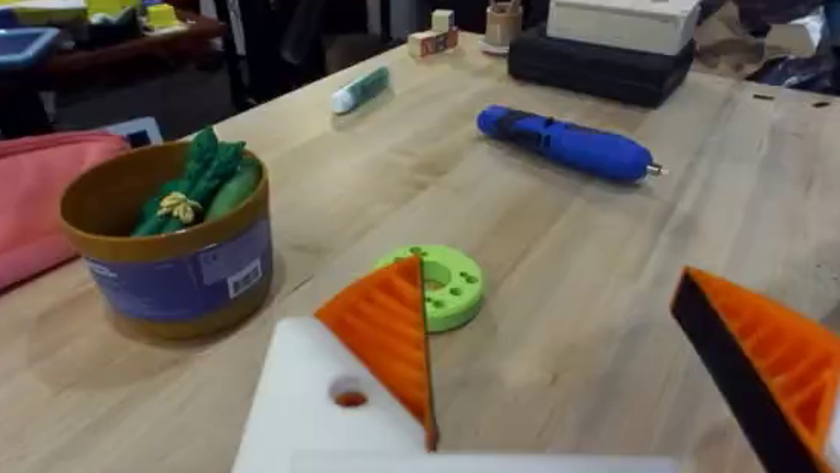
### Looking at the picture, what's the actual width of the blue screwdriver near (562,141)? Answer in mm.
Roughly 46 mm.

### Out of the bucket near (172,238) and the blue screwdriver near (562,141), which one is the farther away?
The blue screwdriver sits farther back.

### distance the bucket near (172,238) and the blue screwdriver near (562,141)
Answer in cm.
Roughly 41.6 cm in a straight line.

